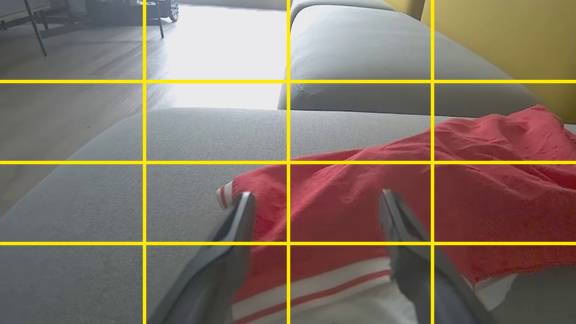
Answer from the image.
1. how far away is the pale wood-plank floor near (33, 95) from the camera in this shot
Maybe 141.2 cm.
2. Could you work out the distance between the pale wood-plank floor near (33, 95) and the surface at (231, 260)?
I'd say 173.7 cm.
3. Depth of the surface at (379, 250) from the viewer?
That's 19.9 cm.
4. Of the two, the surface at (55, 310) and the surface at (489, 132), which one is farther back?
The more distant is the surface at (489, 132).
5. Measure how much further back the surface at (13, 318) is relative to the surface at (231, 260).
It's 11.6 cm deeper.
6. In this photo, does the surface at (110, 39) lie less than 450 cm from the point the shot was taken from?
yes
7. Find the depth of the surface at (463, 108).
Its depth is about 61.1 cm.
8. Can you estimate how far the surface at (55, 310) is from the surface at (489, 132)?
That's roughly 37.5 cm.
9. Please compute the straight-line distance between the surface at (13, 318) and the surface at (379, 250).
Roughly 23.2 cm in a straight line.
